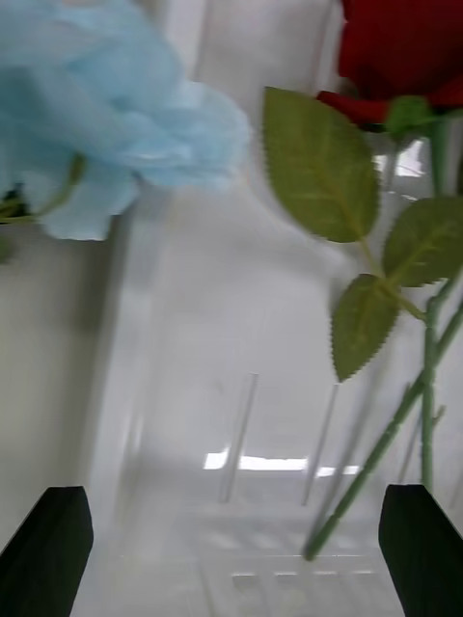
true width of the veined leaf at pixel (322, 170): 53 mm.
